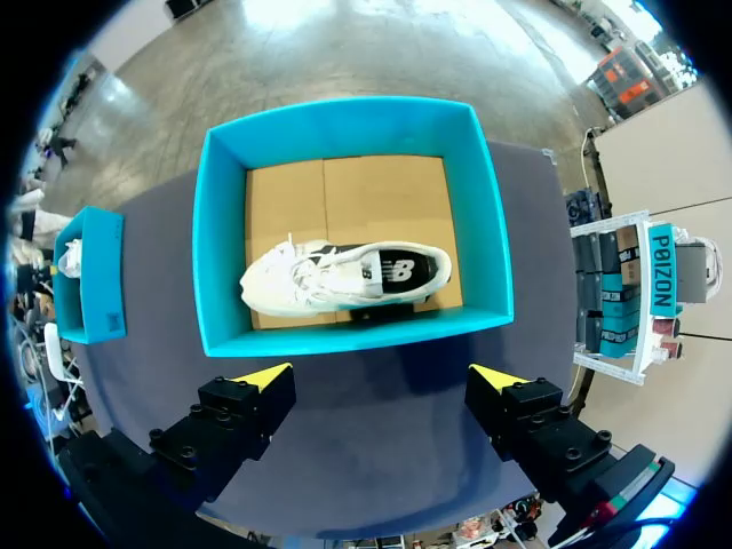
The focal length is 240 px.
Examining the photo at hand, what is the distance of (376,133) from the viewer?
0.317 meters

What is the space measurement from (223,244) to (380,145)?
28.7 cm

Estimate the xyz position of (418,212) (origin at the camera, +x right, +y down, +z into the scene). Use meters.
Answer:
(0.060, -0.115, 0.386)

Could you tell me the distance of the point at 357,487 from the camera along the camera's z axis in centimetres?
37.3

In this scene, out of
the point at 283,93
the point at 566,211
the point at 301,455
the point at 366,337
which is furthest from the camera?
the point at 283,93

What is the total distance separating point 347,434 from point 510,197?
1.804 ft

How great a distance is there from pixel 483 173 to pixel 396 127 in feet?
0.476

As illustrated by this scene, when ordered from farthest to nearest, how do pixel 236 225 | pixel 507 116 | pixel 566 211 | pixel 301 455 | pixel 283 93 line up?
pixel 507 116 > pixel 283 93 > pixel 566 211 > pixel 301 455 > pixel 236 225

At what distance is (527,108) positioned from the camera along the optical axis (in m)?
1.348

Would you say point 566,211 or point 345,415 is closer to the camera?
point 345,415

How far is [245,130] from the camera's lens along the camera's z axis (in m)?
0.247

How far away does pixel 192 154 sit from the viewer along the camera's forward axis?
1.052 m

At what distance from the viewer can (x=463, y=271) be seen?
14.86 inches

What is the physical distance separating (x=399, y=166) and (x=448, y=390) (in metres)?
0.407

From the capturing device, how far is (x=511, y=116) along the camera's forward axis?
4.336 ft

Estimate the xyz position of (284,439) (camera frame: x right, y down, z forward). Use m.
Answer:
(-0.188, 0.304, 0.361)

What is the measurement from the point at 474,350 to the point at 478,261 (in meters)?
0.171

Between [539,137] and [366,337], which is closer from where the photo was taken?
[366,337]

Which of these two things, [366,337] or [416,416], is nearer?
[366,337]

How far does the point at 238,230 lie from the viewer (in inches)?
13.09

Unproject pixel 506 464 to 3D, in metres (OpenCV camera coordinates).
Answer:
(0.308, 0.457, 0.408)

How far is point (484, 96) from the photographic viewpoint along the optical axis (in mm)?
1298

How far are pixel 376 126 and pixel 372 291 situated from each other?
9.37 inches
